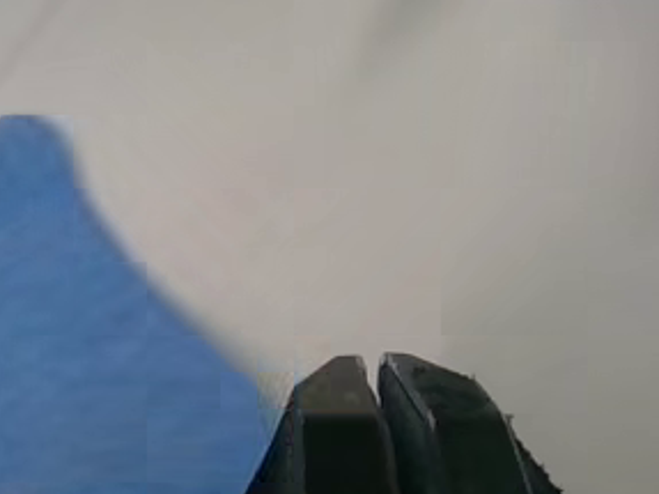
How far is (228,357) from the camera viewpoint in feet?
0.638

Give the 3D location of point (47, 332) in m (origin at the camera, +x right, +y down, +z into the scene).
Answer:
(-0.072, 0.022, 0.226)

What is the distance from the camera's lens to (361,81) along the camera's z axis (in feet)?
0.782

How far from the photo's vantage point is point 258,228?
0.220 metres

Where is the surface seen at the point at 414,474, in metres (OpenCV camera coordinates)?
(0.007, 0.018, 0.072)

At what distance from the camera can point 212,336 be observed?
0.201m

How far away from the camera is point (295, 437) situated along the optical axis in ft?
0.249

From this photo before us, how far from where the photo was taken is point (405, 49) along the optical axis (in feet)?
0.785

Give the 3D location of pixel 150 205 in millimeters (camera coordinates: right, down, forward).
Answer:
(-49, -11, 244)

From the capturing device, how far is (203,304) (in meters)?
0.211

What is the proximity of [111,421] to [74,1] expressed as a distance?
20.8 cm

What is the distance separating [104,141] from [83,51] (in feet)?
0.195

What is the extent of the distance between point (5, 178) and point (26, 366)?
0.079m

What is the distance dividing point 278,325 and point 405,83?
0.241 feet

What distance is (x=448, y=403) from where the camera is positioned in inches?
3.10

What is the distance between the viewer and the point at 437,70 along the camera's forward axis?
22.9 centimetres
